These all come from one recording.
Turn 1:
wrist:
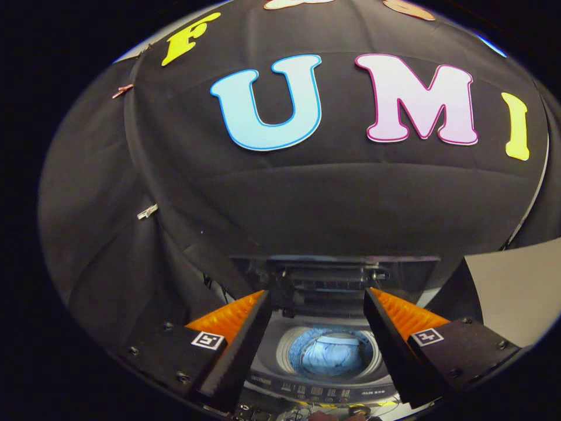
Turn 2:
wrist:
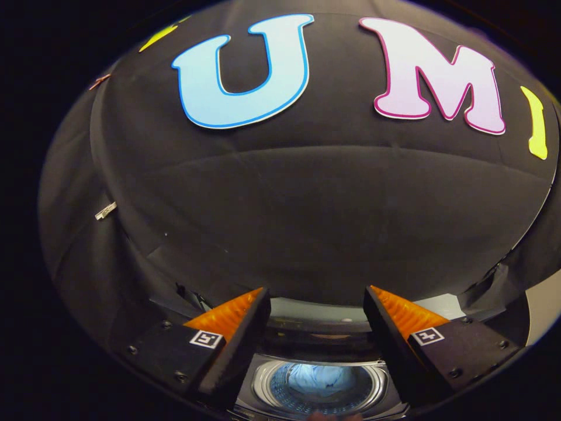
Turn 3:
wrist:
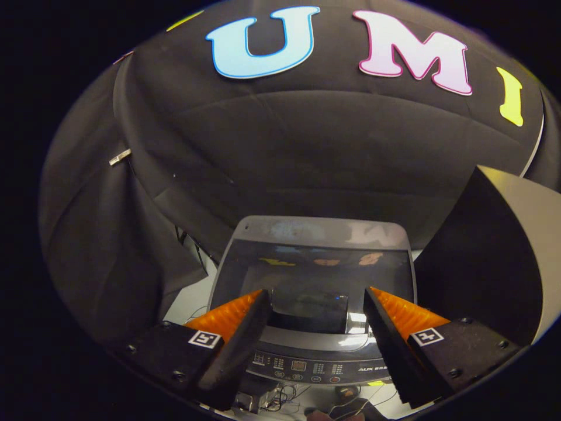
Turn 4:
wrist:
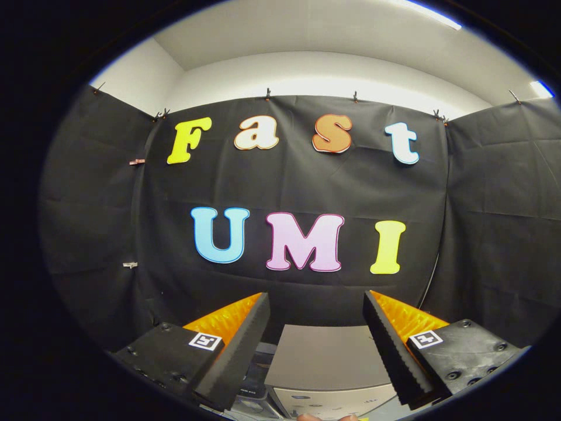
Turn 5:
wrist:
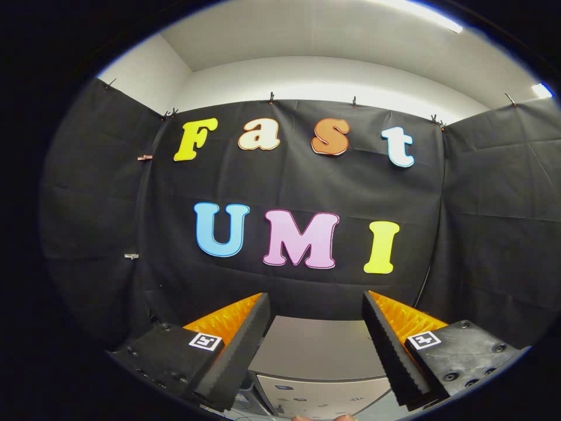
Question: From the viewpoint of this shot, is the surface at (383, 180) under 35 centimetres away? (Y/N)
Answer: N.

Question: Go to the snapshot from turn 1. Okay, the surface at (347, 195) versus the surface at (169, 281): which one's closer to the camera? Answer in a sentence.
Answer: Comparing the surface at (347, 195) and the surface at (169, 281), the smaller distance from the camera belongs to the surface at (347, 195).

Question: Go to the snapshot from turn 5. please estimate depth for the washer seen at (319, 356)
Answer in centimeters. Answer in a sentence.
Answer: Relative to the camera, the washer seen at (319, 356) sits at a depth of 32.4 centimetres.

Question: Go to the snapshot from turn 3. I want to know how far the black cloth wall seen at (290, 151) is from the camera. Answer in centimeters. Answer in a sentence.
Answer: The black cloth wall seen at (290, 151) has a depth from the camera of 55.9 centimetres.

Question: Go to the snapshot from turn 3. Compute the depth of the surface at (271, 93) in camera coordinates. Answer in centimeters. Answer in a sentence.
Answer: The z-distance from the camera to the surface at (271, 93) is 43.2 centimetres.

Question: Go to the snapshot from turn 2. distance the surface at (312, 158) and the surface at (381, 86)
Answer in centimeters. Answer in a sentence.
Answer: The 3D distance between the surface at (312, 158) and the surface at (381, 86) comes to 21.5 centimetres.

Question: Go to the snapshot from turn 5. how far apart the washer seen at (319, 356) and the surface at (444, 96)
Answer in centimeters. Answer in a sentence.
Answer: A string stretched from the washer seen at (319, 356) to the surface at (444, 96) would measure 210.3 centimetres.

